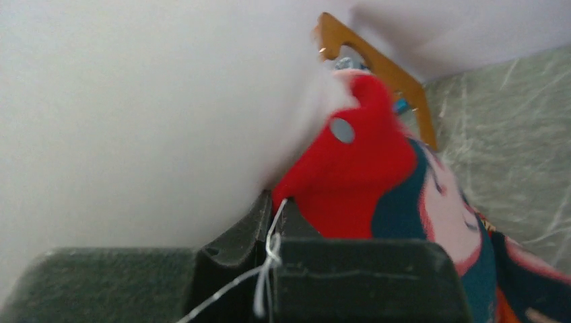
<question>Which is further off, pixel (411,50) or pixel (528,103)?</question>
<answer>Pixel (411,50)</answer>
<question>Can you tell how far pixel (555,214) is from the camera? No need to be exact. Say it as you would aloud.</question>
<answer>Forty-one centimetres</answer>
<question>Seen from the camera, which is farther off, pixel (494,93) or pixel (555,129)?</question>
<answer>Pixel (494,93)</answer>
